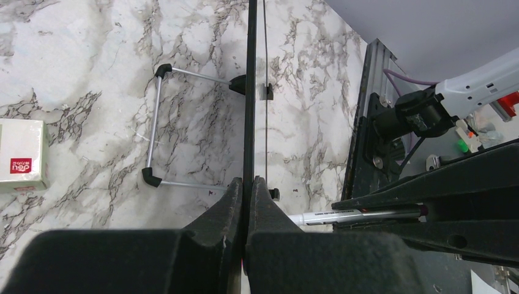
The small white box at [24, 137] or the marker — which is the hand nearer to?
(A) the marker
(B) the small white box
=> (A) the marker
